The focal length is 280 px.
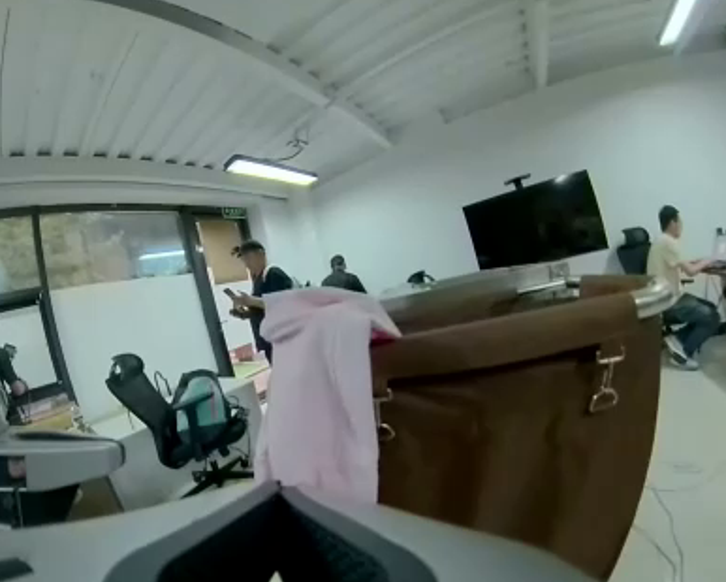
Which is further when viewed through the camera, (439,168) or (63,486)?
(439,168)

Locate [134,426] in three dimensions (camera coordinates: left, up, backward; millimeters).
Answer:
(1576, -945, -1433)

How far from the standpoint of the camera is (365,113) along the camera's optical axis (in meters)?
2.921

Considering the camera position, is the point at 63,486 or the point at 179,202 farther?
the point at 179,202

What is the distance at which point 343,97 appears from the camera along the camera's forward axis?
2366mm

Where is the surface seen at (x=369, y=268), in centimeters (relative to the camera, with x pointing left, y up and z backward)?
(-8.9, 29.5, -382.1)

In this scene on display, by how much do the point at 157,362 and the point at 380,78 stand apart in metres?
3.439

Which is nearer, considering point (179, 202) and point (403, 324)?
point (403, 324)

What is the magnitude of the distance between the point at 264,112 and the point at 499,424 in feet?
9.456

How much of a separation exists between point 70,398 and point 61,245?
1.406 m

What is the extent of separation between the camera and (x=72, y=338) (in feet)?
5.219

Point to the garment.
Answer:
(322, 387)

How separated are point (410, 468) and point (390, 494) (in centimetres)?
4.1

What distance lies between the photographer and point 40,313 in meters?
1.376

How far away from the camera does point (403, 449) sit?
27.0cm

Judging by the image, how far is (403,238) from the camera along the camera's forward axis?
3599 mm

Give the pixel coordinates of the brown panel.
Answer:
(527,419)

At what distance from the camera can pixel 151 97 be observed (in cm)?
155.6

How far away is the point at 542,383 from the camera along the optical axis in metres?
0.243
